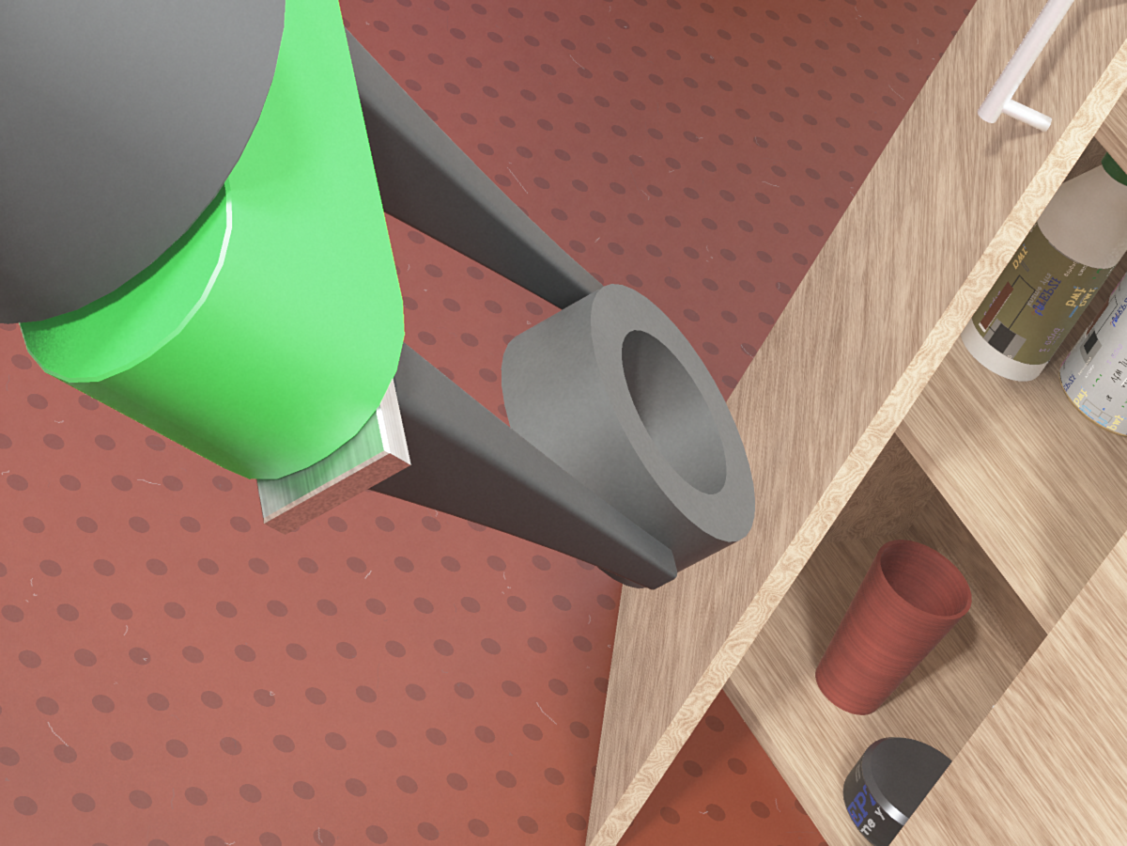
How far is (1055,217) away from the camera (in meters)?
2.002

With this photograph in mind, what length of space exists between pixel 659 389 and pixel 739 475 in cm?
2.1

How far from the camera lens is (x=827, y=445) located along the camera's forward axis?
1801mm

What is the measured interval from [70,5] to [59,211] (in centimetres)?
3.0

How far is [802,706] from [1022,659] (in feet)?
0.656

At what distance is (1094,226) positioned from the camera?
6.535 feet

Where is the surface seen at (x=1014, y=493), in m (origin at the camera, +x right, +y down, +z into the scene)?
(0.277, 0.044, 1.972)

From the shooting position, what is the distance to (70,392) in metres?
2.066

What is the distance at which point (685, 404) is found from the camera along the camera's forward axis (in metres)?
0.575

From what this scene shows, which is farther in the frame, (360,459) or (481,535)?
(481,535)

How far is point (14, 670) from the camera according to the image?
1.869 meters

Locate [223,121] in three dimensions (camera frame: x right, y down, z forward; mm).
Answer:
(-45, -40, 426)

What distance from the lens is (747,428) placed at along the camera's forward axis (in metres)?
2.000

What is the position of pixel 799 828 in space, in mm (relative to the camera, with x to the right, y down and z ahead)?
(152, 260, 2060)

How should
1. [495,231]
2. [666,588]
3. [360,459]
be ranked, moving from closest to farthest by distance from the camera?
[360,459] < [495,231] < [666,588]

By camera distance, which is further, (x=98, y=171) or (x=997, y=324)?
(x=997, y=324)

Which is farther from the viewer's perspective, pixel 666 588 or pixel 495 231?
pixel 666 588

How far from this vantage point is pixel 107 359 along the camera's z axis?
434mm

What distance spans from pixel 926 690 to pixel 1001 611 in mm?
97

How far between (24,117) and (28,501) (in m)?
1.595

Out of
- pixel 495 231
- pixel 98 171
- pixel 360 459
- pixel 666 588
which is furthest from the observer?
pixel 666 588

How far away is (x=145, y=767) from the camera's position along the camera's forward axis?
1858 mm

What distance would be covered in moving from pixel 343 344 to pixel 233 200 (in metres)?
0.029
